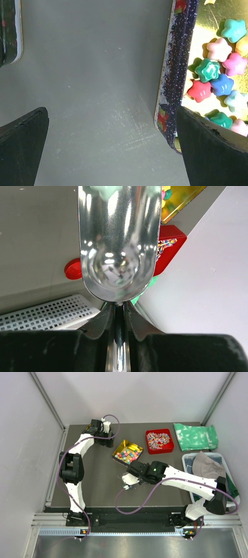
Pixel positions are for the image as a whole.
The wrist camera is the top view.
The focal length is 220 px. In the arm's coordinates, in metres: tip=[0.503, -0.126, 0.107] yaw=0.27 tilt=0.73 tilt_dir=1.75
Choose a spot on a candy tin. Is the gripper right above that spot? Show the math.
Candy tin: pixel (173, 78)
Where the gripper would land: (105, 90)
Offset right in the image ~ 0.060 m
Offset up in the image ~ 0.015 m
Image right, in the arm's axes = (cos(yaw), sin(yaw)) = (cos(0.27), sin(0.27)) = (0.964, 0.267)
Image up, in the arm's axes = (-sin(yaw), cos(yaw)) = (-0.267, 0.964)
Move = offset right * image right + offset up * image up = 0.060 * (0.964, 0.267) + 0.015 * (-0.267, 0.964) = (0.054, 0.030) m
New position = tip + move = (0.503, -0.126) + (0.054, 0.030) = (0.557, -0.096) m
Length of the move = sqrt(0.054**2 + 0.030**2) = 0.062 m
Lined up (within 0.02 m)? 0.062 >= 0.02, so no
